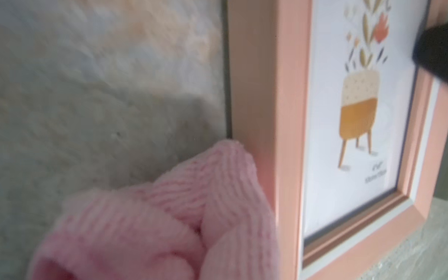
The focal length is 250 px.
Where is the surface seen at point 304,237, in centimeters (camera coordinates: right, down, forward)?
(3.6, 4.2, 11.1)

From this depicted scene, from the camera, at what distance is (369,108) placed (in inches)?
4.72

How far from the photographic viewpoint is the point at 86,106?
0.064 meters

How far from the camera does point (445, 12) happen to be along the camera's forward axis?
127 mm

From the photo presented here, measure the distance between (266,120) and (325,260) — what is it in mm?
72

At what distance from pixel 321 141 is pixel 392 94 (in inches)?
1.95

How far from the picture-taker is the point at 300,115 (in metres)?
0.088

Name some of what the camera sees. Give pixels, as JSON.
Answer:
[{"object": "bunched cloth", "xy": [163, 247]}]

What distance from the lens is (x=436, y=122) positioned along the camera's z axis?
5.68 inches

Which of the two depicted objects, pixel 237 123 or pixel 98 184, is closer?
pixel 98 184

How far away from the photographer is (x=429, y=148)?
0.148m

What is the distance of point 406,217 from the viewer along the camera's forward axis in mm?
150

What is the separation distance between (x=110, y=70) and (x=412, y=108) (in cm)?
14.8

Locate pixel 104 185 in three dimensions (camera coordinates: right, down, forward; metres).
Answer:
(-0.035, 0.013, 0.070)

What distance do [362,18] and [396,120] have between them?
0.189ft

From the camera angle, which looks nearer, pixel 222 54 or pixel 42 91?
pixel 42 91

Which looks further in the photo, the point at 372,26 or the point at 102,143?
the point at 372,26

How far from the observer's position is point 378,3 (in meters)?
0.108
